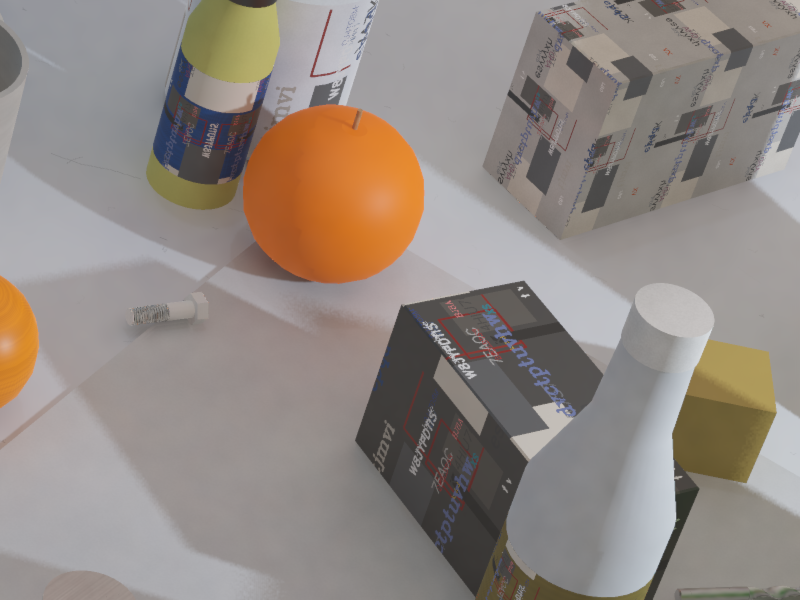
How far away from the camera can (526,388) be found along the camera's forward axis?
59.02 inches

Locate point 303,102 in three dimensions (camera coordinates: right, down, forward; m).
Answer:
(-0.045, -0.092, 1.687)

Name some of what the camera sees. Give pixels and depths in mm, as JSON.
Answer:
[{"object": "bolt", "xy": [171, 311], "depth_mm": 1591}, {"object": "bottle", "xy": [607, 469], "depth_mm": 1331}]

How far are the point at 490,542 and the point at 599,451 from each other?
0.174m

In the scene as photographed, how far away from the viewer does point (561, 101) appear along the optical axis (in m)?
1.700

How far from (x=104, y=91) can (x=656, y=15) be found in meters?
0.264

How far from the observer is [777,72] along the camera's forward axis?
1.755m

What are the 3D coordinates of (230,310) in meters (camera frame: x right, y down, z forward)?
(-0.075, 0.005, 1.617)

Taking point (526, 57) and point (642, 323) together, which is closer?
point (642, 323)

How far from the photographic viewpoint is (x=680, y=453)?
160.7 centimetres

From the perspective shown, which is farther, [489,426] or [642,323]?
[489,426]

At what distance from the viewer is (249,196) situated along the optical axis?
162.3 cm

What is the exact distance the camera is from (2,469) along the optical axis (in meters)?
1.497

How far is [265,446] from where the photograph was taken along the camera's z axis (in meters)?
1.552

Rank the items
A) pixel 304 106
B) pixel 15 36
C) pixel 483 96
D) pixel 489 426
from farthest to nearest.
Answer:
pixel 483 96, pixel 304 106, pixel 15 36, pixel 489 426

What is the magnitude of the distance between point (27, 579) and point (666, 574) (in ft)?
0.929

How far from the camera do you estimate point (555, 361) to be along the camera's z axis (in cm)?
151.8

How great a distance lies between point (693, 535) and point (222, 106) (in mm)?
286
